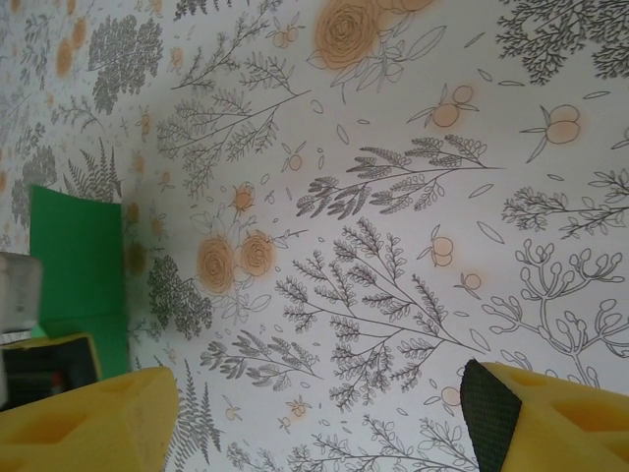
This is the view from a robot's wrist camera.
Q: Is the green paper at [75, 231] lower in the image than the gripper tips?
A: No.
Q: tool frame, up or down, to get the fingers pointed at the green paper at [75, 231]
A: The gripper should go down.
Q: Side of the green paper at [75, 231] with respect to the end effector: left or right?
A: For the green paper at [75, 231], it's left.
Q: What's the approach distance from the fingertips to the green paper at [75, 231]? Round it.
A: It's 21 cm.
